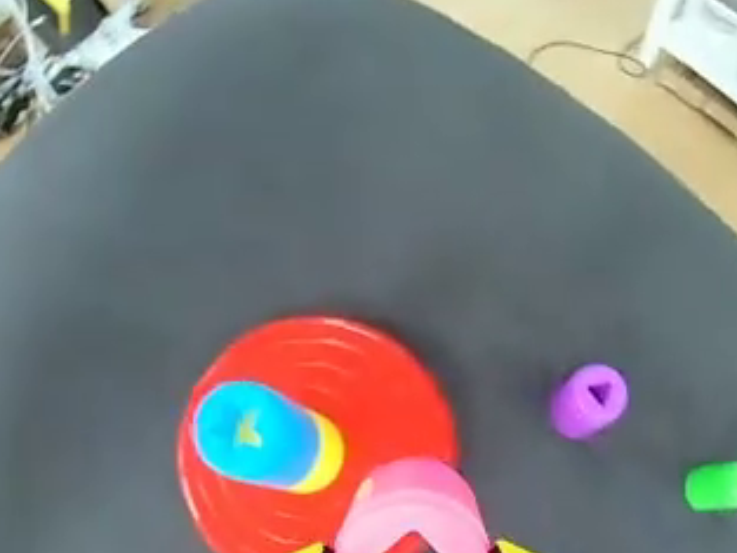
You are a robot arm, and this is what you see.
Estimate the real-world distance between the pink cylinder at [413, 551] and the surface at [474, 490]. I need it in meters. No need to be exact. Use a full sentence.

A string stretched from the pink cylinder at [413, 551] to the surface at [474, 490] would measure 0.05 m.

From this vantage point, how far off is the pink cylinder at [413, 551], in meters? No need to be exact. Use a full sentence.

The estimated depth of the pink cylinder at [413, 551] from the camera is 0.25 m.

Tell me the distance from the camera to the surface at [274, 43]. I need it in meters. No need to be exact. Use a full sentence.

Measured from the camera, the surface at [274, 43] is 0.47 m away.

I'd like the distance from the camera to the surface at [434, 245]. I need it in meters. No need to be exact. Use a full sentence.

Along the camera's viewing axis, the surface at [434, 245] is 0.34 m out.

So how far away from us is the surface at [208, 488] in this picture, in meters? No need to be exact. Use a full sentence.

The distance from the camera to the surface at [208, 488] is 0.27 m.

